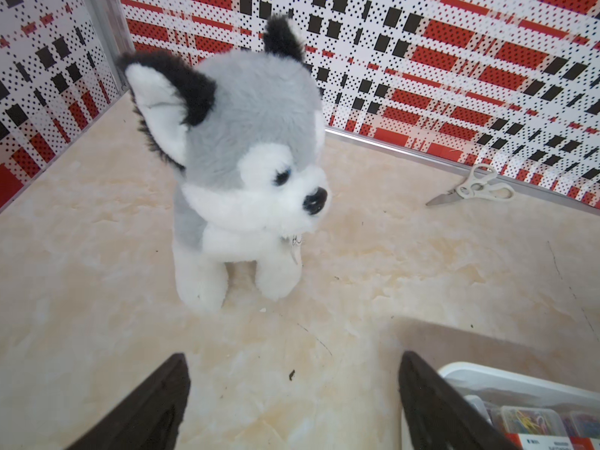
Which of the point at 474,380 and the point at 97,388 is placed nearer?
the point at 97,388

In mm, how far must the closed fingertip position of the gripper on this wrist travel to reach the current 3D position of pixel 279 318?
196

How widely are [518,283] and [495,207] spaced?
5.30 inches

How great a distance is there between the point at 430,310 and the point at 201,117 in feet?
1.08

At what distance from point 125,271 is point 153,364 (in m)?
0.10

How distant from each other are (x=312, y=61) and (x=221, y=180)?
0.39m

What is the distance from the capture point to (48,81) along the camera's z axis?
349 mm

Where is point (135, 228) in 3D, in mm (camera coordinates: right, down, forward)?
(-203, 5, 306)

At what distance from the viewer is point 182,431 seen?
0.22 metres

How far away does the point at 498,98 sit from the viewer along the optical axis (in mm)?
439

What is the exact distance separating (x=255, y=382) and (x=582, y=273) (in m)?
0.51

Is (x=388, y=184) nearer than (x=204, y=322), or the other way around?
(x=204, y=322)

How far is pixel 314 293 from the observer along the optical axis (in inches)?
12.09

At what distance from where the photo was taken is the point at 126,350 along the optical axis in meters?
0.24

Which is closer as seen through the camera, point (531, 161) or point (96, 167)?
point (96, 167)

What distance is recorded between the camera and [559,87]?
1.345 feet

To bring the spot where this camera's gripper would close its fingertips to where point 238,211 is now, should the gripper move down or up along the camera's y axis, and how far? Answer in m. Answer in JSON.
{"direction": "up", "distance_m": 0.058}

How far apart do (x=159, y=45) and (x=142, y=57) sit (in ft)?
1.45

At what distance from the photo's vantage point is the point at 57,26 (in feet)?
1.13

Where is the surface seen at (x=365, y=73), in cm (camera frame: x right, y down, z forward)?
(11.2, -24.5, 44.0)

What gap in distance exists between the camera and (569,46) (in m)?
0.37

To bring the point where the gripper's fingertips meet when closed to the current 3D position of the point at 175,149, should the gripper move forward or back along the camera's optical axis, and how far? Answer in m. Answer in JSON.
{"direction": "forward", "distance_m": 0.041}

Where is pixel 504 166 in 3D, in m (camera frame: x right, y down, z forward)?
(0.420, -0.112, 0.533)

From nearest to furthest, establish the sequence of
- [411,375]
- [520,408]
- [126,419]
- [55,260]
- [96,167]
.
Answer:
[126,419] < [411,375] < [520,408] < [55,260] < [96,167]

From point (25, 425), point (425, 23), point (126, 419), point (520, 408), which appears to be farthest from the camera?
point (425, 23)

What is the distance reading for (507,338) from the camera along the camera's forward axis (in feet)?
1.07

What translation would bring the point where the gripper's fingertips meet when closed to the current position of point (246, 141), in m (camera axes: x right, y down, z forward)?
(-0.025, -0.091, 0.035)
